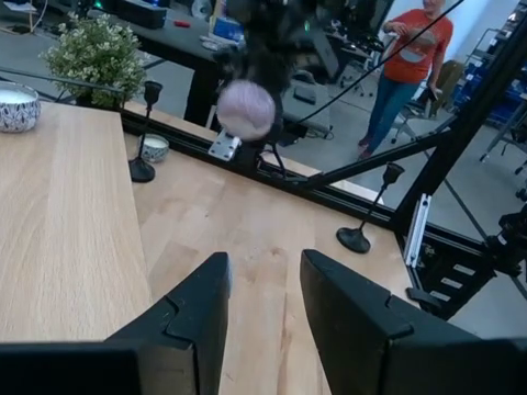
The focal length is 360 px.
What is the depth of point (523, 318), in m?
2.251
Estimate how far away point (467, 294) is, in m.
0.792
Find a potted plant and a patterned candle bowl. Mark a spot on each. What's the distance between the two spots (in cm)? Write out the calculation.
Potted plant: pixel (98, 57), depth ≈ 60.6 cm
Patterned candle bowl: pixel (7, 106), depth ≈ 35.7 cm
Offset across the image ≈ 15.1 cm
Depth offset = 60.6 - 35.7 = 24.9 cm
Straight-line distance = sqrt(offset across the image^2 + depth offset^2) = sqrt(15.1^2 + 24.9^2) = 29.1 cm
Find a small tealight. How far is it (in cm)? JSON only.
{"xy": [155, 149], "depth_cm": 68.9}
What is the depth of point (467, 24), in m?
4.464
